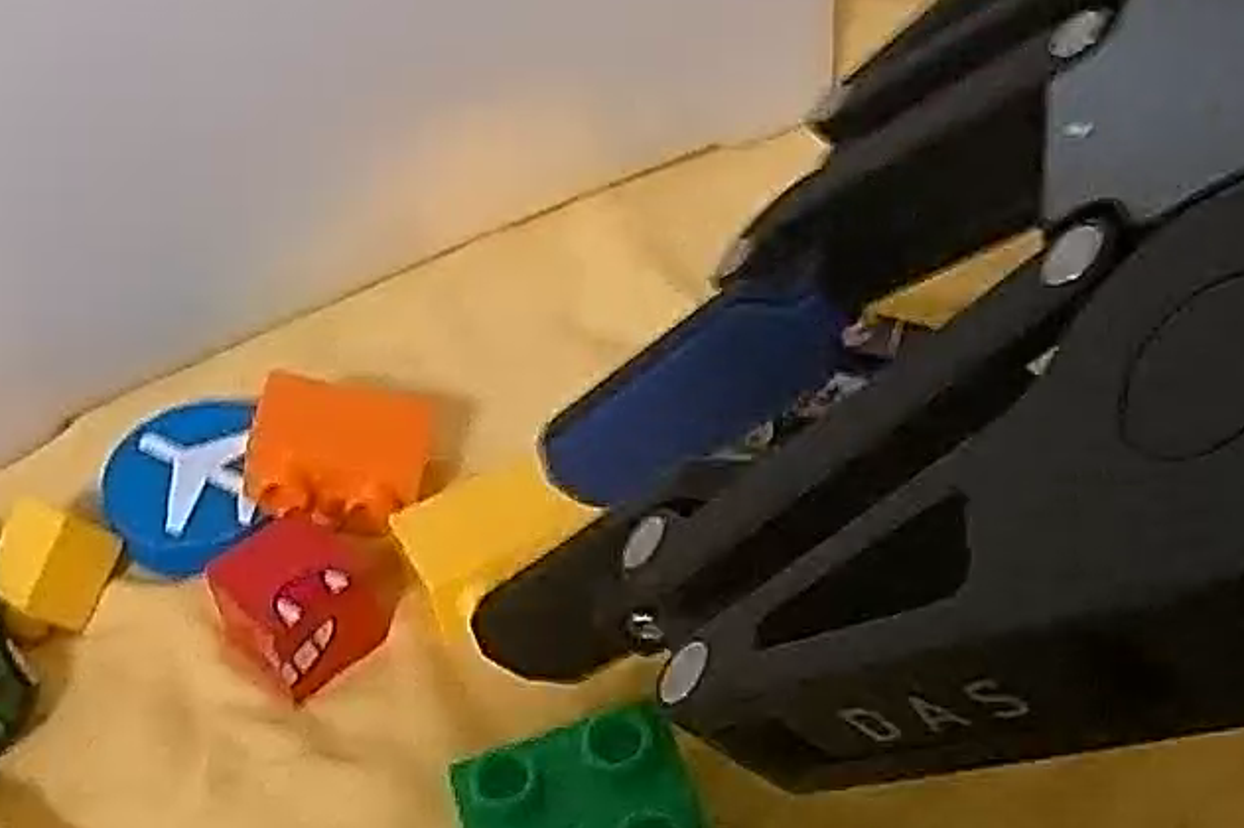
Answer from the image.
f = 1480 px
Question: If the orange brick seen at (344, 446) is pushed straight away from the small yellow block seen at (54, 568), which way does the orange brick seen at (344, 446) slide in the image, left or right?
A) left
B) right
Answer: B

Question: Is the right half of the image free of the red block seen at (304, 604)?
A) no
B) yes
Answer: B

